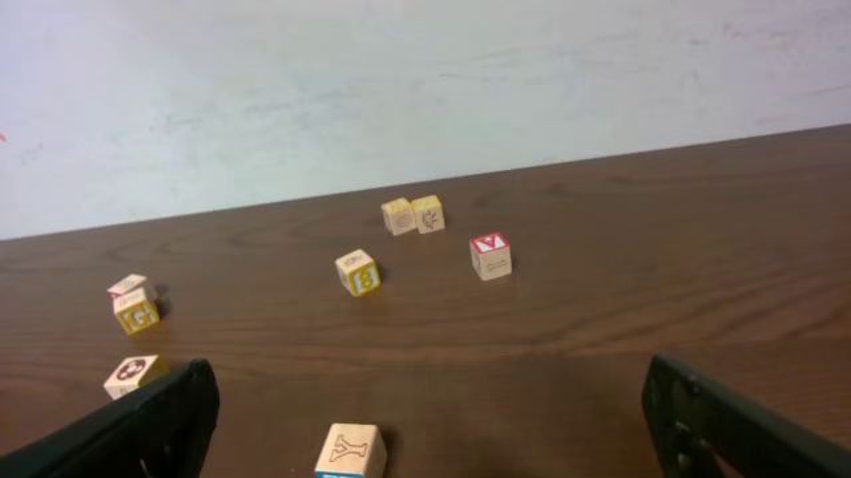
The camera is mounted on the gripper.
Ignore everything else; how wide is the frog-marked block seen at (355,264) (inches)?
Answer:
1.4in.
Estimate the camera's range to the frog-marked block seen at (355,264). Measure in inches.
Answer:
15.7in.
